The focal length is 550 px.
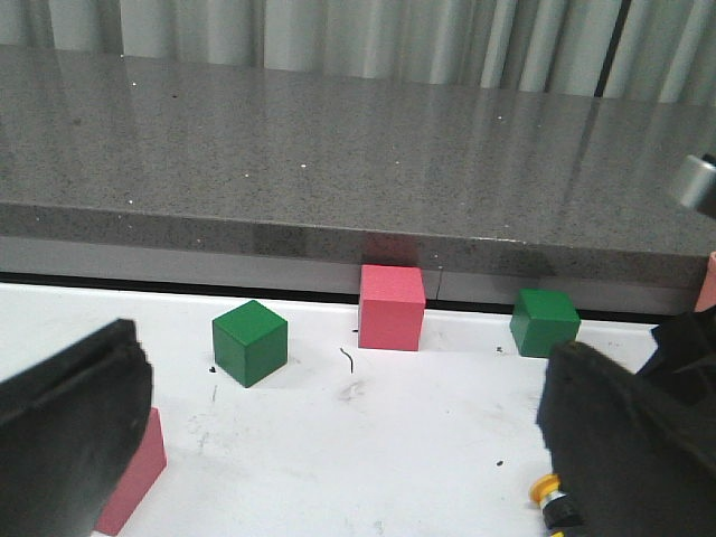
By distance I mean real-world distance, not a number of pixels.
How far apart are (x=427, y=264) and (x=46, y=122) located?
538 mm

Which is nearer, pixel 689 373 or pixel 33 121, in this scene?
pixel 689 373

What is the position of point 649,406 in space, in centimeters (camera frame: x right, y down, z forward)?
(3.9, 2.2, 7.5)

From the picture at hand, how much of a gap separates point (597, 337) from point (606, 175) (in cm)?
25.6

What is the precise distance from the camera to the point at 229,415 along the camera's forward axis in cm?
45.2

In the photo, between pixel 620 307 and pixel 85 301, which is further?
pixel 620 307

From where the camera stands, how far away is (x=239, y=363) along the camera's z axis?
0.468m

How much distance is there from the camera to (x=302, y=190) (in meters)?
0.612

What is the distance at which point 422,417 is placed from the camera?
467 mm

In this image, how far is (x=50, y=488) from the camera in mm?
74

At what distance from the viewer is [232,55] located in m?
1.096

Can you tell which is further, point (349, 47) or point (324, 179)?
point (349, 47)

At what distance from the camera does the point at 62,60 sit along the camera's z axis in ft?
3.264

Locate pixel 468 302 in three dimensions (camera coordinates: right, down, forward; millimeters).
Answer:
(120, 65, 603)

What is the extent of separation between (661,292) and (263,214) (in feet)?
1.402

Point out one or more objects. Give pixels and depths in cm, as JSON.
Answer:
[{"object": "pink cube", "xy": [392, 308], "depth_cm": 50.8}, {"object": "button", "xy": [550, 497], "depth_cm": 38.5}]

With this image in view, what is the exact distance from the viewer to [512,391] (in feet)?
1.649

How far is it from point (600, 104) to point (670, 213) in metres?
0.482
